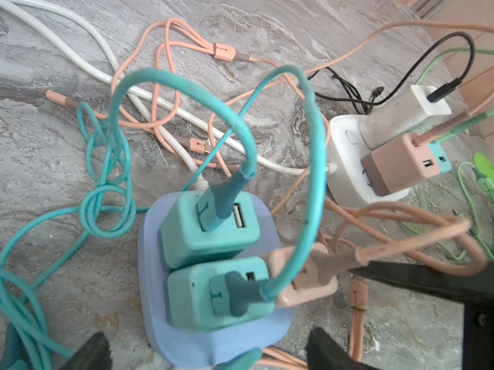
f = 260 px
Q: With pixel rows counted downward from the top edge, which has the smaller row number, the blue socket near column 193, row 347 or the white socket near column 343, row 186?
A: The white socket.
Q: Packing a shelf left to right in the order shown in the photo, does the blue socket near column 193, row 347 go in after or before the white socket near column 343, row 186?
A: Before.
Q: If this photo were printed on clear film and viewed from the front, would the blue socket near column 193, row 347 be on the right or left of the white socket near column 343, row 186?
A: Left.
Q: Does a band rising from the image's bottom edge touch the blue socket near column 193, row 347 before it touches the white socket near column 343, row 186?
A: Yes.
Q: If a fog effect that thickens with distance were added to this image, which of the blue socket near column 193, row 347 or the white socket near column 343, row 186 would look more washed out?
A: The white socket.
